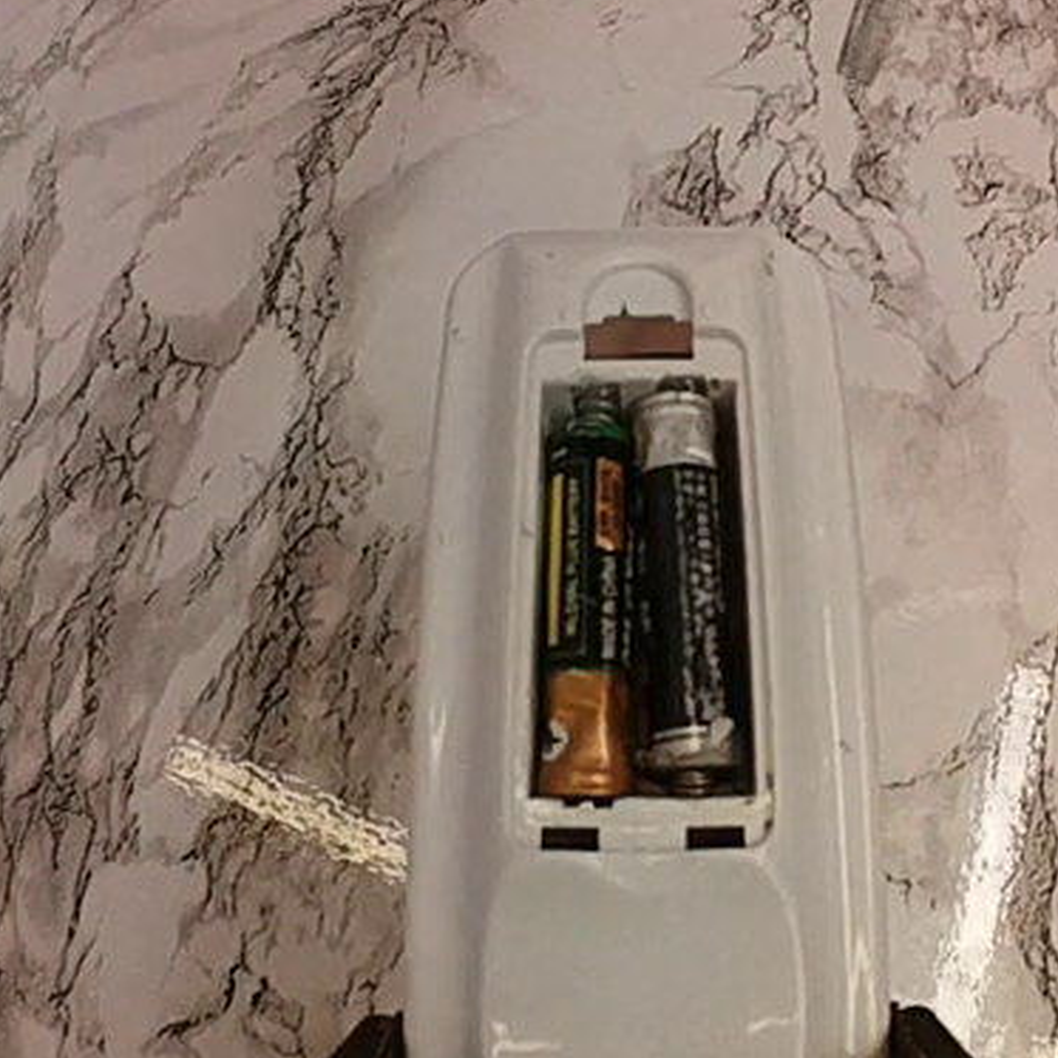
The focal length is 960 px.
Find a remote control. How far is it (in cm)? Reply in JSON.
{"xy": [645, 997], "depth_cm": 8.0}
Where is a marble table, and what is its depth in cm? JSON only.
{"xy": [52, 432], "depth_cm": 22.5}
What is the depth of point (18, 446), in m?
0.22
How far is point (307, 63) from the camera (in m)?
0.28
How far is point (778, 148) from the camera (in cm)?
27.4
